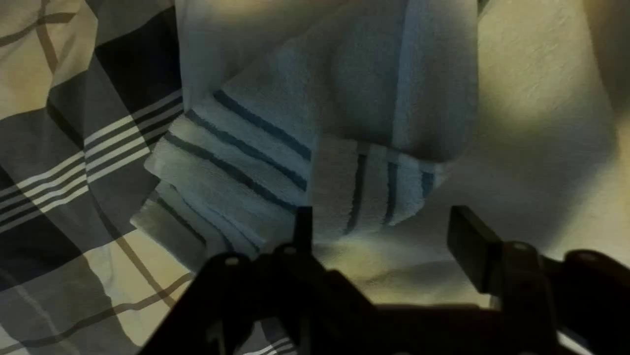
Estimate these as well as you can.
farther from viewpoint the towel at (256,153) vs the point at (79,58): The point at (79,58)
